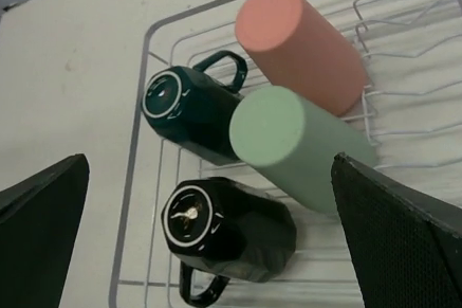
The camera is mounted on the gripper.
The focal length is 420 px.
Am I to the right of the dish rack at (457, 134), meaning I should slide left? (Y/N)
N.
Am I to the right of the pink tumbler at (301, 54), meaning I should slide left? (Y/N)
N.
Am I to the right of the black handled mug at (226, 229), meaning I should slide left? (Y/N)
N.
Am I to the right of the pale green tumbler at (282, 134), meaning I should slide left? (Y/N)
N.
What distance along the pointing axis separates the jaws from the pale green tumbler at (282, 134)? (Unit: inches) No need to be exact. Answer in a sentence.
The along-axis distance from the fingertips to the pale green tumbler at (282, 134) works out to 3 inches.
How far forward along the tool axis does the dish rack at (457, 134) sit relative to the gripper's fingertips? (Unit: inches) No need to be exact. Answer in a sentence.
Projected onto the approach axis, the distance from the fingertips to the dish rack at (457, 134) comes to 5 inches.
